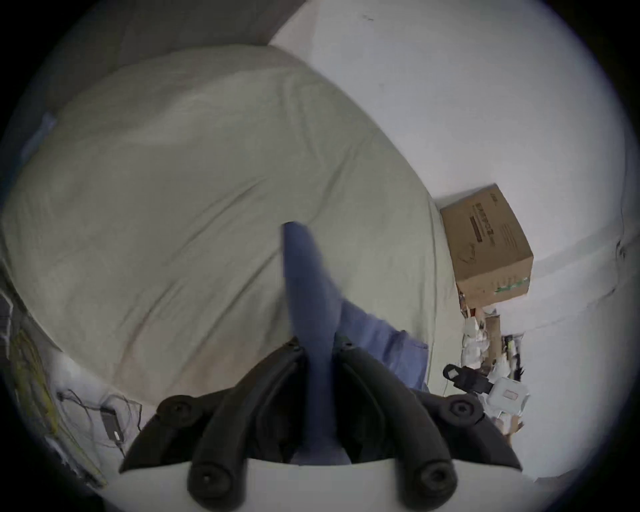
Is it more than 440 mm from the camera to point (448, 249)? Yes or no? Yes.
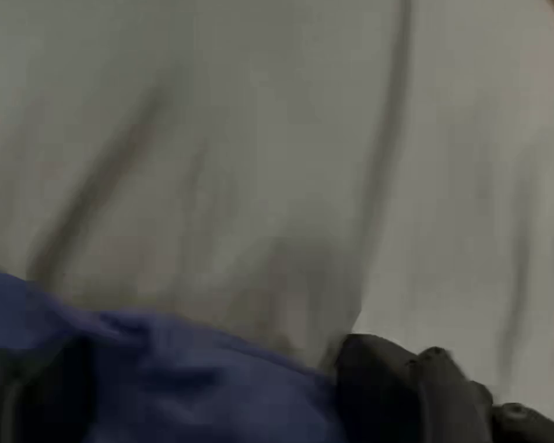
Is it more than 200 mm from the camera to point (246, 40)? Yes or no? No.
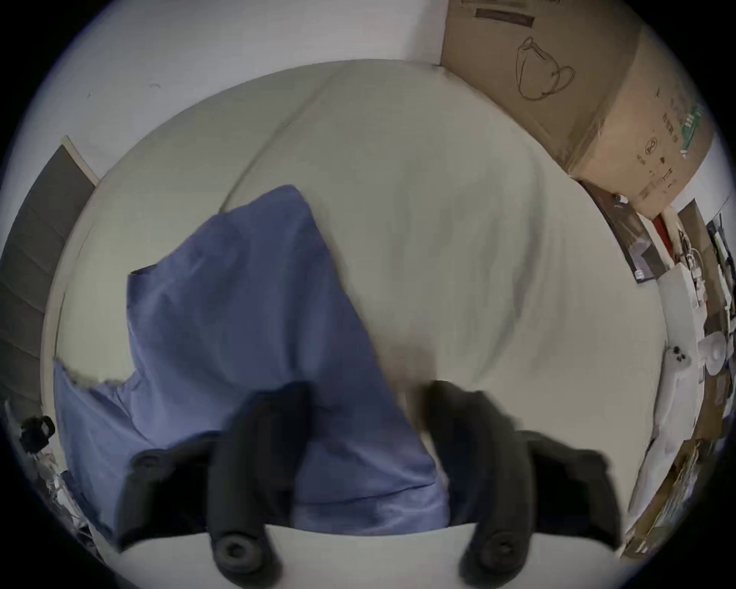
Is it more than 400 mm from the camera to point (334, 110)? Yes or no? No.
